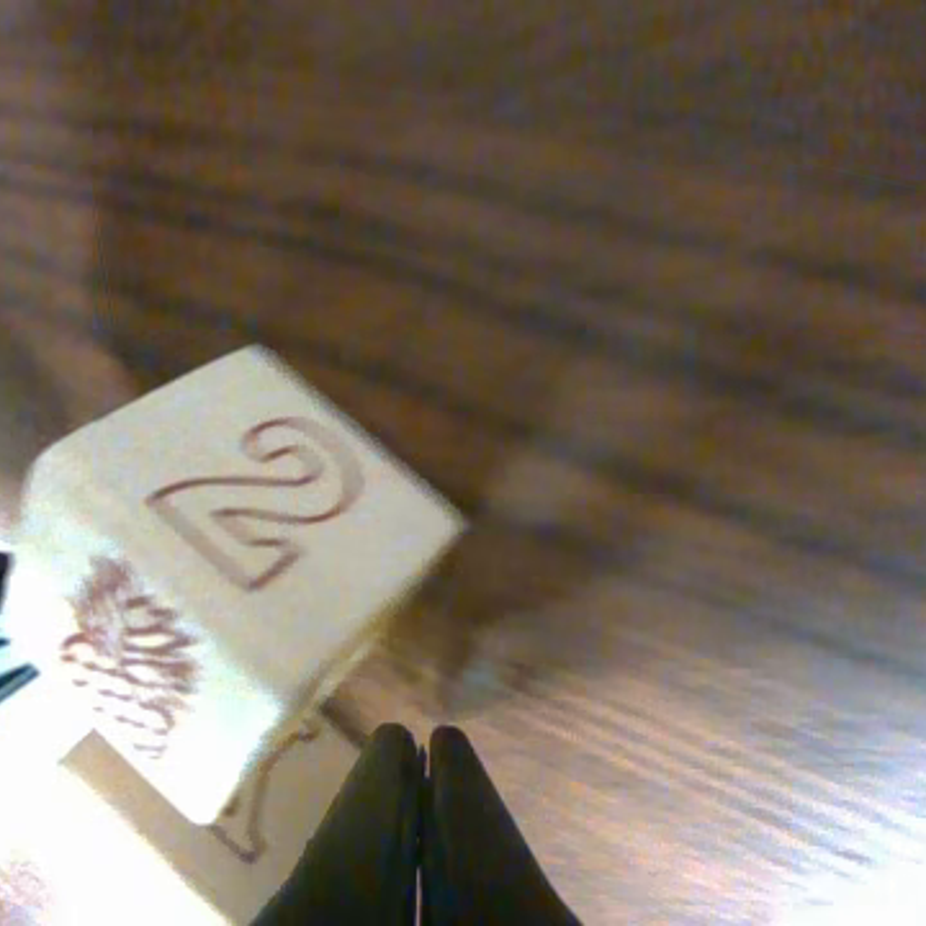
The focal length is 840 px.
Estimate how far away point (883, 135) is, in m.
0.055
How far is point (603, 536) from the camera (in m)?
0.080
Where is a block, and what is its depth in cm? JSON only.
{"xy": [230, 541], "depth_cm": 7.5}
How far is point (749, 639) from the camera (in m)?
0.077
